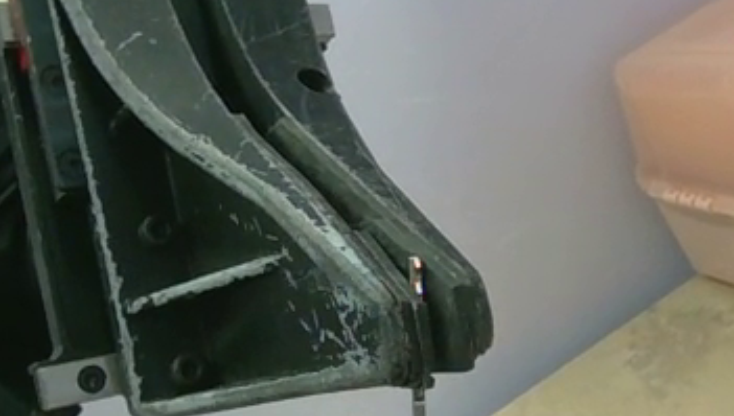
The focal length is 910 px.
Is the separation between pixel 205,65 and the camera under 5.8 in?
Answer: No.
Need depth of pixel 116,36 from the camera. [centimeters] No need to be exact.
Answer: Approx. 19 cm.
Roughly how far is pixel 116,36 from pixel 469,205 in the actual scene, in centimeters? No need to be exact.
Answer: Approx. 60 cm.
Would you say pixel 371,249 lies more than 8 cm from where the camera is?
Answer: Yes.
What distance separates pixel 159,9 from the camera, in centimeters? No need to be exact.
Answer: Approx. 20 cm.
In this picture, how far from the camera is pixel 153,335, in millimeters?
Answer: Approx. 185 mm.
